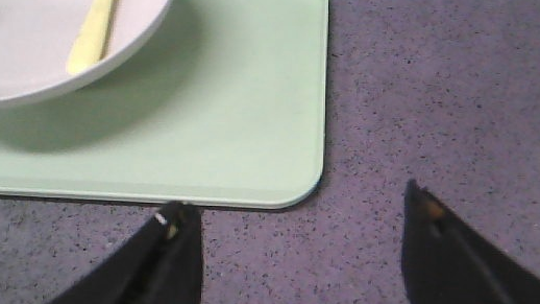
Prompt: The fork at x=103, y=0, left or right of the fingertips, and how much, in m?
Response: left: 0.165 meters

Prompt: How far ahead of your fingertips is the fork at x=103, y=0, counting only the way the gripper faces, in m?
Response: 0.345 meters

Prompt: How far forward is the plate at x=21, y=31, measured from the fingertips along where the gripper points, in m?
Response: 0.344 meters

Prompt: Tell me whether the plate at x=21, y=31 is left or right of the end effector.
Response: left

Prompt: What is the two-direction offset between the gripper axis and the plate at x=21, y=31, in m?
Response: left: 0.240 meters; down: 0.038 meters

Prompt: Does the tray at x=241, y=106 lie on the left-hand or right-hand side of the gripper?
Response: left

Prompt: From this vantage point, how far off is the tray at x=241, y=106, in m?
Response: 0.400 meters

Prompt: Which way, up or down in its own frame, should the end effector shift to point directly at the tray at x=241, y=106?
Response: down

